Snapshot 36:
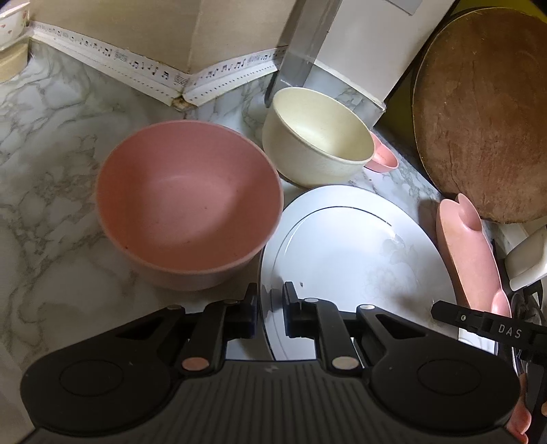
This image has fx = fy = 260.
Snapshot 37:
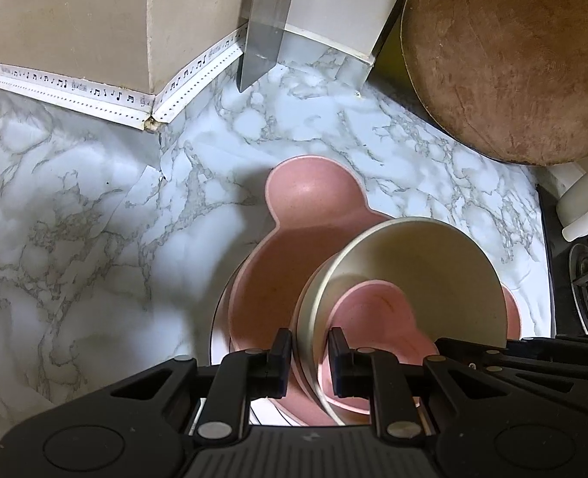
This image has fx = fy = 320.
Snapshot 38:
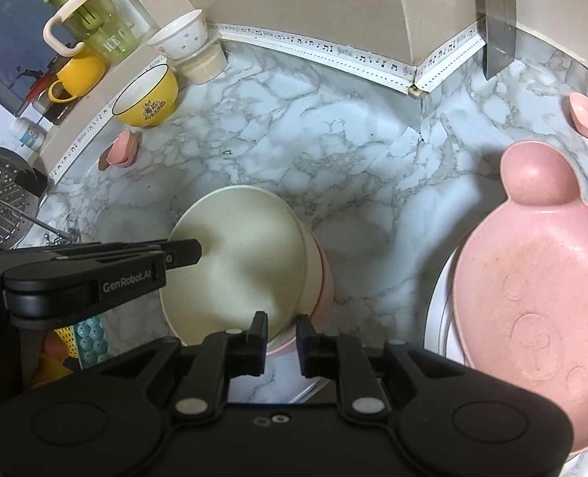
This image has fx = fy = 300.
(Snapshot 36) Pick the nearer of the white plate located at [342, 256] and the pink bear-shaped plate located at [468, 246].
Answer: white plate
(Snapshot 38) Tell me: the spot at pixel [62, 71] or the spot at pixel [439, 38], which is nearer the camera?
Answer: spot at pixel [439, 38]
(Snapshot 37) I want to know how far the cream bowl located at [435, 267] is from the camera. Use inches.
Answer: 6.9
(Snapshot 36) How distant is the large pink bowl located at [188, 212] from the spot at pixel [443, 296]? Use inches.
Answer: 9.9
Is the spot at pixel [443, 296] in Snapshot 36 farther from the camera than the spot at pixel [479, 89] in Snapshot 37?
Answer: No.
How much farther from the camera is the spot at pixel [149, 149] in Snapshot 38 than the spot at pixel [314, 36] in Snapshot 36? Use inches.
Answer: 8.2
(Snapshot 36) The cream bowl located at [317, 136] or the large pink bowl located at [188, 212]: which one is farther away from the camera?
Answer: cream bowl
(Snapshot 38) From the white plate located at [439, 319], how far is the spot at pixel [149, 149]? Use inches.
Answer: 19.5
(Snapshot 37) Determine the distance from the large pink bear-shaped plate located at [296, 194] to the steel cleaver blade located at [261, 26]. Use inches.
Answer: 8.6
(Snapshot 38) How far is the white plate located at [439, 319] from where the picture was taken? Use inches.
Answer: 7.5
